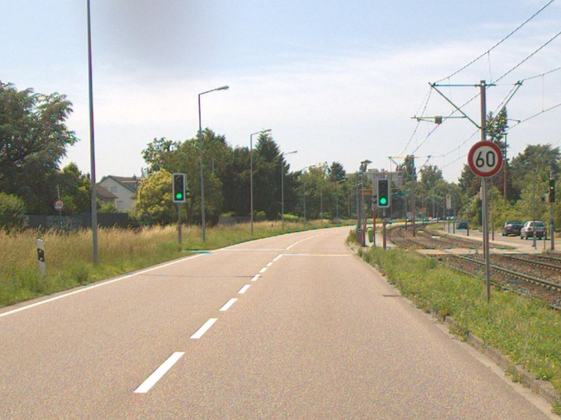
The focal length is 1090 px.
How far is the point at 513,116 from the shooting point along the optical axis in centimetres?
4686

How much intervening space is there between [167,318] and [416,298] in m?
5.86

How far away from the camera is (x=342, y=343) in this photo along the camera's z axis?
13.2 meters

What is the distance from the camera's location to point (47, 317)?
1704 centimetres

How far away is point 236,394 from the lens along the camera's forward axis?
942 cm

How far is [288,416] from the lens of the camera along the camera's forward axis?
8241 millimetres

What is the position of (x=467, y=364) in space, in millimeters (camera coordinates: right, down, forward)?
(1947, 1529, 11266)

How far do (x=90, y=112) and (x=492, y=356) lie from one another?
22.3 metres

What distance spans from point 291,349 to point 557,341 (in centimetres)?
315

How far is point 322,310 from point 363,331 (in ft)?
11.2

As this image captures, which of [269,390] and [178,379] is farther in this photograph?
[178,379]

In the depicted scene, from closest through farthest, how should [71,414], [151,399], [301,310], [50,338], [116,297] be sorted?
[71,414] → [151,399] → [50,338] → [301,310] → [116,297]

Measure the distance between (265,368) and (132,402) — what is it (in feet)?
7.38

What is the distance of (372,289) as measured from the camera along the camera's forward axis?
24006mm

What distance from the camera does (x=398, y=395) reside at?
9.25 metres

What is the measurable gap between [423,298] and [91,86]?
1624 centimetres

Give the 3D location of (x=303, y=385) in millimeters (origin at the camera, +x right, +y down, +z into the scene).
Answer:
(205, 1499, 9794)

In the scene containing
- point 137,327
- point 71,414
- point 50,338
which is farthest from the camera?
point 137,327

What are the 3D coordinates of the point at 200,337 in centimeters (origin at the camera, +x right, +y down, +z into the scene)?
(-101, 155, 1394)

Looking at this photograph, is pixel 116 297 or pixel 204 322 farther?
pixel 116 297

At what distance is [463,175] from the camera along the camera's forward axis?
18.1 meters

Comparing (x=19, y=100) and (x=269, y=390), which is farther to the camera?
(x=19, y=100)

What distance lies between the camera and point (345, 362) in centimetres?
1156
